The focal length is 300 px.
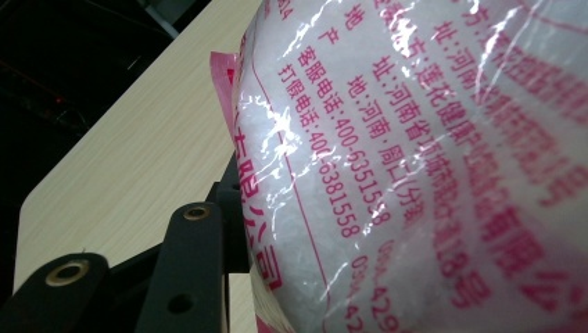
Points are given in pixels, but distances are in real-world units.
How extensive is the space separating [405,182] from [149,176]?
0.312 m

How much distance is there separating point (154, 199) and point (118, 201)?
6.1 cm

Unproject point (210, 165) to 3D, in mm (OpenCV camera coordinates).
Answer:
(-78, -1, 278)

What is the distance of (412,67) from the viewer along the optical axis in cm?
6.6

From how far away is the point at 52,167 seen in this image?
1243 mm

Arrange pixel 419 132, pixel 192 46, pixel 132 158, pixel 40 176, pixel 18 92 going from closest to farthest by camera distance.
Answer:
pixel 419 132
pixel 132 158
pixel 192 46
pixel 40 176
pixel 18 92

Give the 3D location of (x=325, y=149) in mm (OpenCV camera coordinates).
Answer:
(7, -4, 70)

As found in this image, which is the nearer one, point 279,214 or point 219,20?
point 279,214

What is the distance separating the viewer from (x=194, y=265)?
2.40 inches

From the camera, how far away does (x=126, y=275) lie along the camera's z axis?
2.69 inches

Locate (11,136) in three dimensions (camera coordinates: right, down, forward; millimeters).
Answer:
(-1073, -114, 1136)

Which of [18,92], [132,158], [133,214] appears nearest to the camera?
[133,214]

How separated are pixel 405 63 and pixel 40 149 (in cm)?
154.9

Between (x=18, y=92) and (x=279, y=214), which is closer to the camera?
(x=279, y=214)

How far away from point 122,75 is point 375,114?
5.640ft

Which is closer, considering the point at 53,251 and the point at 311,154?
the point at 311,154

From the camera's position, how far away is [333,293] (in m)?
0.062

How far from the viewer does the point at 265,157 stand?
7.7cm

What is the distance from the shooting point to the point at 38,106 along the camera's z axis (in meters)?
1.561

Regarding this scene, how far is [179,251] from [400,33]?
0.069 m

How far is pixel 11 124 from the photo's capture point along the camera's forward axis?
1133 millimetres

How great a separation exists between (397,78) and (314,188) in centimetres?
3.1

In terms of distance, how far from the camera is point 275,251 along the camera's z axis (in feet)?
0.227
